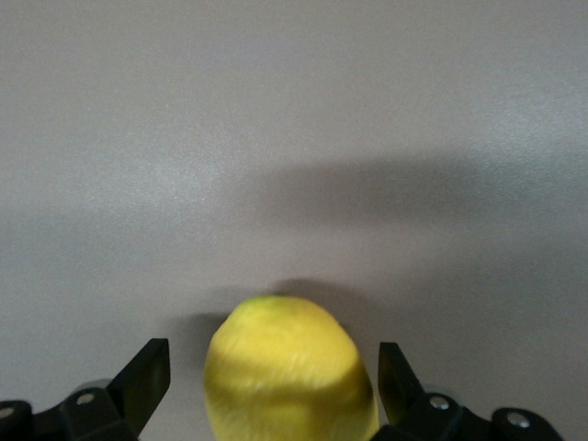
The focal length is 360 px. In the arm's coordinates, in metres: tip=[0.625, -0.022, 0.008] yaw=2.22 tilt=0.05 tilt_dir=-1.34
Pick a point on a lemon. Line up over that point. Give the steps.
Lemon: at (289, 363)
Where the gripper would land: (274, 359)
Gap right in the picture ≈ 0.010 m
Gap up in the picture ≈ 0.015 m
Picture right, in the arm's axes = (cos(yaw), sin(yaw)) = (cos(2.22), sin(2.22)) = (-0.605, 0.797)
Picture up, in the arm's axes = (-sin(yaw), cos(yaw)) = (-0.797, -0.605)
Move = gap right × picture right + gap up × picture up = 0.010 × (-0.605, 0.797) + 0.015 × (-0.797, -0.605) = (-0.018, -0.001) m
Goal = tip + move = (0.625, -0.022) + (-0.018, -0.001) = (0.607, -0.023) m
Distance to move = √((-0.018)² + (-0.001)²) = 0.018 m
Lined up already (within 0.02 m)? 0.018 < 0.02, so yes
